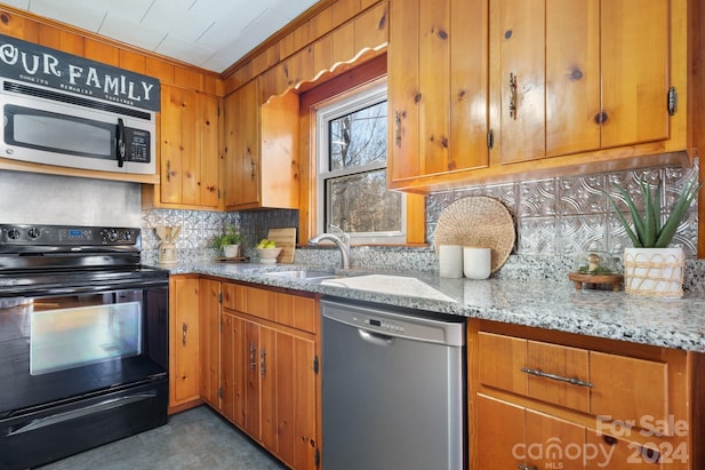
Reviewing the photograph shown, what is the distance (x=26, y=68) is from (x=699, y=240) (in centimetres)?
319

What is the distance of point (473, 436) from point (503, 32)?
1.31 meters

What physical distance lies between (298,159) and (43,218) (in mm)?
1681

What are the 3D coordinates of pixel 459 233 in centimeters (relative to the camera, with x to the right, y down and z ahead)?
(50, 0, 168)

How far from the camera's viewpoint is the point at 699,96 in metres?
1.14

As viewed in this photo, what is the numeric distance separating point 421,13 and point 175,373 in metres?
2.42

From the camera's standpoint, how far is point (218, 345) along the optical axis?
7.14ft

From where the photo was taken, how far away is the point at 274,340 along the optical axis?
5.56ft

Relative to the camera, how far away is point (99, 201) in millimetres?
2453

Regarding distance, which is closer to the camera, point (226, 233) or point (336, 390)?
point (336, 390)

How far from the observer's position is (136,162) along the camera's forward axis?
2.38 m

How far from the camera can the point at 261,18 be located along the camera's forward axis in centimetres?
212

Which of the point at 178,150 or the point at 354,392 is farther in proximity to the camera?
the point at 178,150

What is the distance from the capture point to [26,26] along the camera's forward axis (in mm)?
2047

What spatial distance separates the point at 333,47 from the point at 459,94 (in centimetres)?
88

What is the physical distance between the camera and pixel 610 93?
3.48 ft

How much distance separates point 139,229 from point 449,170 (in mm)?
2272

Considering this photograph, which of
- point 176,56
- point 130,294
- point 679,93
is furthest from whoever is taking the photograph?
point 176,56

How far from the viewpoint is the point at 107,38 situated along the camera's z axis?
7.55ft

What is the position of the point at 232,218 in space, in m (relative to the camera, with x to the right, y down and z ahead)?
(-1.06, -0.14, 3.12)

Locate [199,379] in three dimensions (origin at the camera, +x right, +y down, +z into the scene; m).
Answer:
(-1.02, 0.96, 2.36)

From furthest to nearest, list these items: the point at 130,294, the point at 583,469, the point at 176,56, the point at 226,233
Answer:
the point at 226,233
the point at 176,56
the point at 130,294
the point at 583,469

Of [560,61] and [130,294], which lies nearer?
[560,61]
